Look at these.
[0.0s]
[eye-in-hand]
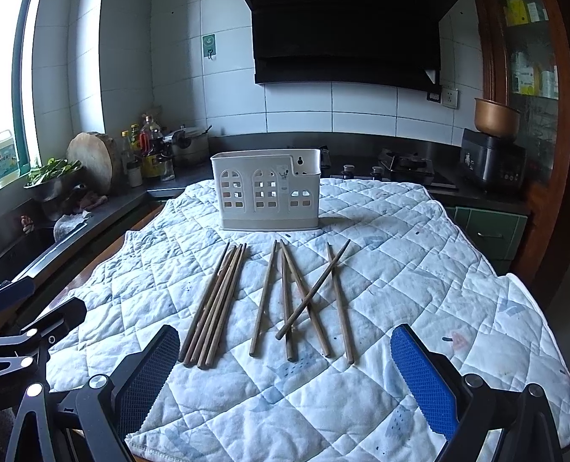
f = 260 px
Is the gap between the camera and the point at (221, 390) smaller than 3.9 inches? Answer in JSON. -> {"estimate": false}
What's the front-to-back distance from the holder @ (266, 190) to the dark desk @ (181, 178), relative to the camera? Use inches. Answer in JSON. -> {"estimate_in": 21.9}
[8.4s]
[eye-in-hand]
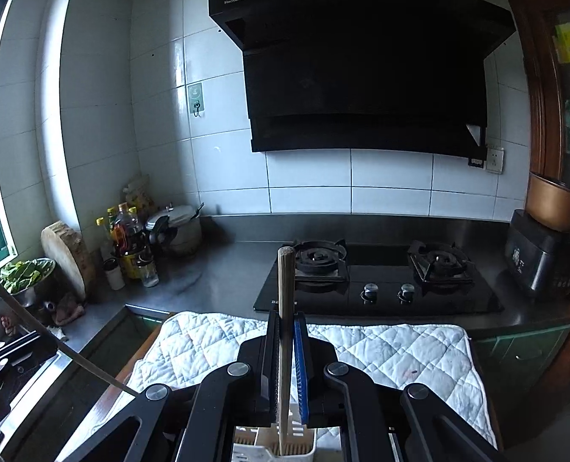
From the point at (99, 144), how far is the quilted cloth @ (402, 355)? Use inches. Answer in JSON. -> {"estimate_in": 50.3}
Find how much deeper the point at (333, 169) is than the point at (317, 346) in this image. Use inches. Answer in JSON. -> {"estimate_in": 34.9}
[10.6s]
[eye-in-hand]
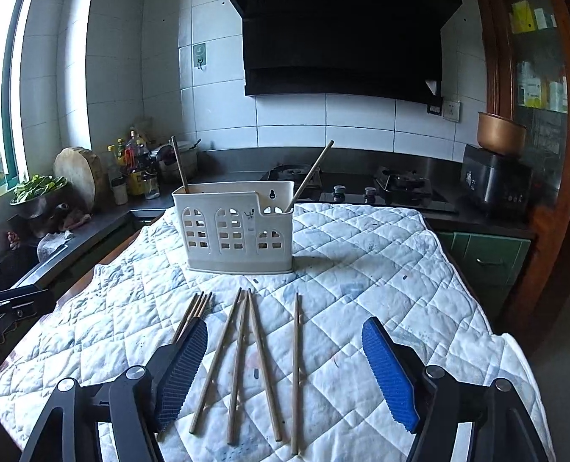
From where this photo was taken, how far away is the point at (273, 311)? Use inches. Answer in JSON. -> {"estimate_in": 13.9}
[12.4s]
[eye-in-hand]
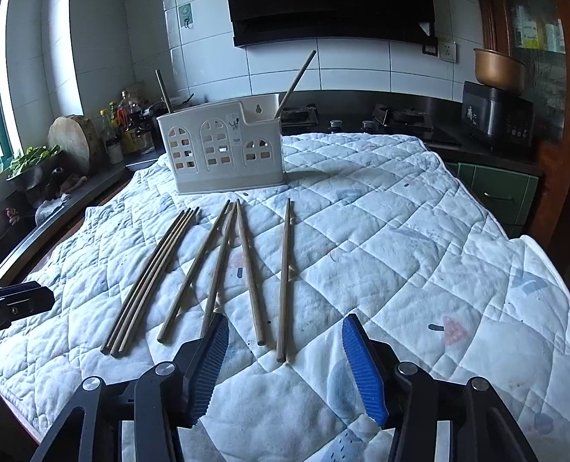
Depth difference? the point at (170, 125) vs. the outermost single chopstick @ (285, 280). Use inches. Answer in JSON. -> {"estimate_in": 5.1}
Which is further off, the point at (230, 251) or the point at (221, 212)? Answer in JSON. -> {"estimate": "point at (221, 212)"}
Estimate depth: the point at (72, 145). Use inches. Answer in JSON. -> {"estimate_in": 29.0}
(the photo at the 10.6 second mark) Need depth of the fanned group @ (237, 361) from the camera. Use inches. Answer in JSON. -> {"estimate_in": 10.5}
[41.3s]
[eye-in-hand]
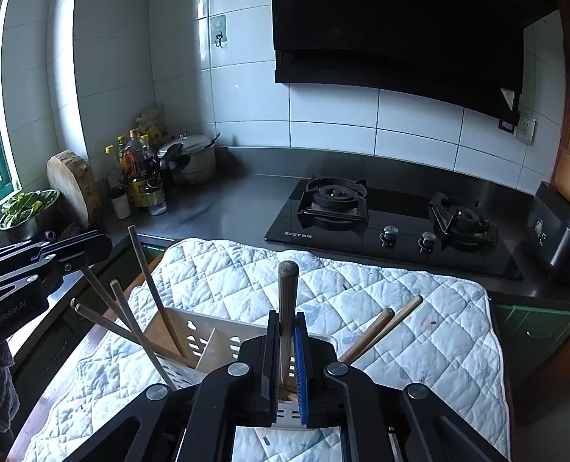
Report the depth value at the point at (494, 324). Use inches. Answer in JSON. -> {"estimate_in": 14.7}
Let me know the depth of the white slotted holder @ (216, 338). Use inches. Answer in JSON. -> {"estimate_in": 10.2}
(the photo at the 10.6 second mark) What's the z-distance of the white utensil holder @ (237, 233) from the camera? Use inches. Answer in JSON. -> {"estimate_in": 16.0}
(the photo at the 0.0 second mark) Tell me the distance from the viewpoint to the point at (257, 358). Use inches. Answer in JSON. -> {"estimate_in": 9.4}
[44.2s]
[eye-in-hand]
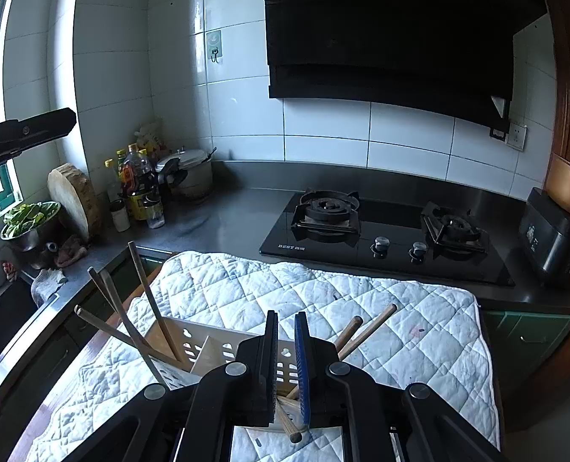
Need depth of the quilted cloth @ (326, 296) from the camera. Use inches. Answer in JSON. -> {"estimate_in": 19.7}
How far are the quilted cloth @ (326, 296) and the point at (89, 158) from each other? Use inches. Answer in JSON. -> {"estimate_in": 38.4}
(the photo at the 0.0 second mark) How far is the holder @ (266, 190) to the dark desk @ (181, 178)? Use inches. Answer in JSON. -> {"estimate_in": 27.6}
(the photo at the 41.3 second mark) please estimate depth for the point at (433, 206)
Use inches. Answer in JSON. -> {"estimate_in": 30.8}
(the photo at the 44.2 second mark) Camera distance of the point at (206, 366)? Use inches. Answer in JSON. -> {"estimate_in": 10.1}
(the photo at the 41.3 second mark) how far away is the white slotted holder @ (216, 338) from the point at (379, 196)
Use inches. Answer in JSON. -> {"estimate_in": 30.8}
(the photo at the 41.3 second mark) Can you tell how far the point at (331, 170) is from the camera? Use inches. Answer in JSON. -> {"estimate_in": 38.8}
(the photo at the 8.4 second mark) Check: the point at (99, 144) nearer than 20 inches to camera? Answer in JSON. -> {"estimate": false}
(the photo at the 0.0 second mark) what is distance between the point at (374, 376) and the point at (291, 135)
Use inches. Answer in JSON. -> {"estimate_in": 47.8}
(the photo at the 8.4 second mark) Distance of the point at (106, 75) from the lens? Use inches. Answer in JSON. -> {"estimate_in": 31.9}
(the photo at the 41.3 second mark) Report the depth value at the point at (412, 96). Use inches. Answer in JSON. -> {"estimate_in": 30.0}
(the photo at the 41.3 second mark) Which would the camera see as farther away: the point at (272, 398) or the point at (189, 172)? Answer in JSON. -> {"estimate": "point at (189, 172)"}
